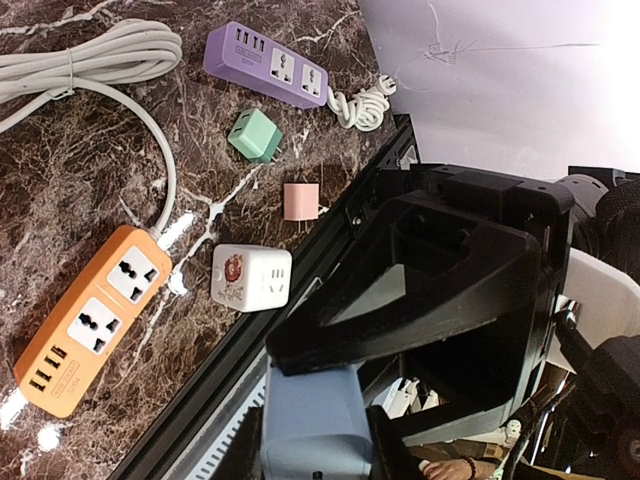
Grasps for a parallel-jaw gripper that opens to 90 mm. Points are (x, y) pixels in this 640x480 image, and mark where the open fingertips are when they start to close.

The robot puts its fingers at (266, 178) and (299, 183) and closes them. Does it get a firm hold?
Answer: No

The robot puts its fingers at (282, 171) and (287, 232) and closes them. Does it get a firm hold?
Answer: Yes

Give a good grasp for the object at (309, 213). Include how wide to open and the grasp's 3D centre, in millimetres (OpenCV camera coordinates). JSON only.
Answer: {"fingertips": [[295, 224], [299, 176]], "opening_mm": 57, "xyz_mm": [-17, -49, 406]}

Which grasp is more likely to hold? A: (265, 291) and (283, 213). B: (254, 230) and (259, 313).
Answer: B

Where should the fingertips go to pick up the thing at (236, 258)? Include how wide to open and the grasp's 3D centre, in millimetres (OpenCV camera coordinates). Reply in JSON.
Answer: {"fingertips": [[233, 312], [261, 238]], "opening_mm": 78, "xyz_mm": [-62, 32, 329]}

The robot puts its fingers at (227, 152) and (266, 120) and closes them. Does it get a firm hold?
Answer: Yes

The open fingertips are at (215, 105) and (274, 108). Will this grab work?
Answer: No

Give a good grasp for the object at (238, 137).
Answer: [[237, 97], [255, 176]]

